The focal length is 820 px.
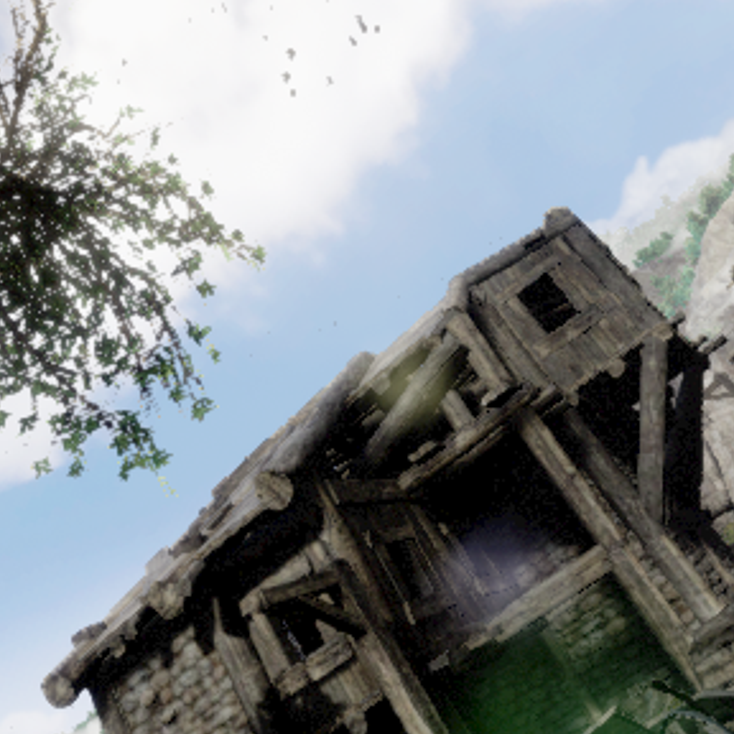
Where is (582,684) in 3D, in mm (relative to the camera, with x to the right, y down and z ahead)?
(3752, 5565, 13301)

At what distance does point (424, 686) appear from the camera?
31.8 ft

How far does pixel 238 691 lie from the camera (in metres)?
11.1

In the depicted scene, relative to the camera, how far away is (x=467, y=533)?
14.2 meters

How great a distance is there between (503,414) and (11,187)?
31.4ft

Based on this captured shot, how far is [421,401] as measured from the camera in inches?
516

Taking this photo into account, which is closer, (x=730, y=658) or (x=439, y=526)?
(x=730, y=658)

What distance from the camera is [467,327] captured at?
13.0m

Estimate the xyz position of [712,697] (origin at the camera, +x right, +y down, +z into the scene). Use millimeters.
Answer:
(2549, 2450, 5535)

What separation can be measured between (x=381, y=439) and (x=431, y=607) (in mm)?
3089

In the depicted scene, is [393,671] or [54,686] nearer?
[393,671]

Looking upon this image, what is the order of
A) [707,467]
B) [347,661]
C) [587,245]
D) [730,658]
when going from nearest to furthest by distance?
1. [730,658]
2. [347,661]
3. [587,245]
4. [707,467]

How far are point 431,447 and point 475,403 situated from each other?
757 cm

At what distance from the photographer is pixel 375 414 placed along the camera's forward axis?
18.9m

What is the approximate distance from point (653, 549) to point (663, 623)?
2468mm

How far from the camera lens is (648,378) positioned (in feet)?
44.8

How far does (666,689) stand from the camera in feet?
19.1

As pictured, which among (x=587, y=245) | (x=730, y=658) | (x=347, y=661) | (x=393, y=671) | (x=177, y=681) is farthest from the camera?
(x=587, y=245)

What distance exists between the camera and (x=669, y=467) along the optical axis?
14.3 metres

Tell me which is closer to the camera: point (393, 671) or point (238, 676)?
point (393, 671)

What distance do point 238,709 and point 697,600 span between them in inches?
292

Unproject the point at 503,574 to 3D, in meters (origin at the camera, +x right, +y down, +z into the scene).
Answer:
(2.41, 3.71, 13.79)

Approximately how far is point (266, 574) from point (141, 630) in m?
1.99
